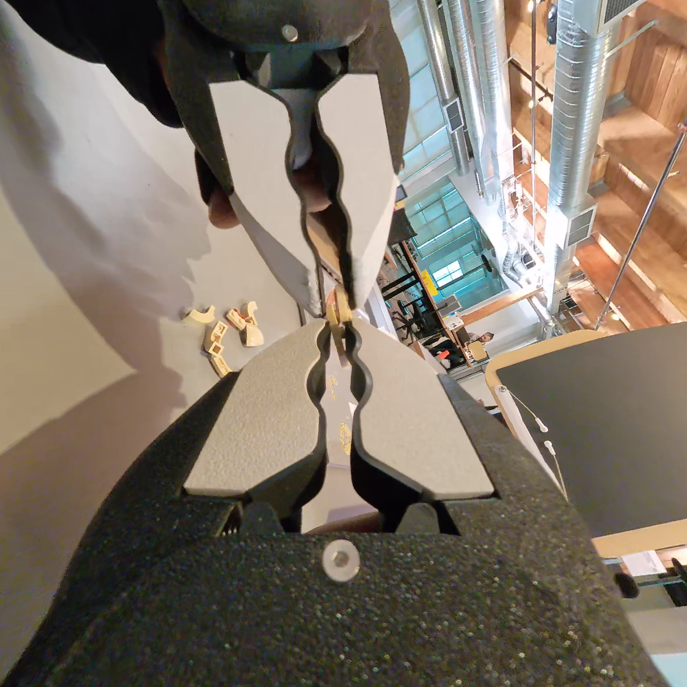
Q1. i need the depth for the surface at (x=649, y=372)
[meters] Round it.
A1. It's about 0.55 meters away.

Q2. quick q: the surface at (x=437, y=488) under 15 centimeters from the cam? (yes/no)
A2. Yes.

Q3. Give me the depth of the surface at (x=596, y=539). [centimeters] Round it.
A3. The camera is 45 centimeters from the surface at (x=596, y=539).

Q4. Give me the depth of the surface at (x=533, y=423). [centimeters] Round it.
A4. The surface at (x=533, y=423) sits about 54 centimeters away.

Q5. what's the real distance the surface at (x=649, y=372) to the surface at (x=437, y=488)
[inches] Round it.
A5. That's roughly 27 inches.

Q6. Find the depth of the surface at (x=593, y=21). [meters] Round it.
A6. Roughly 2.12 meters.

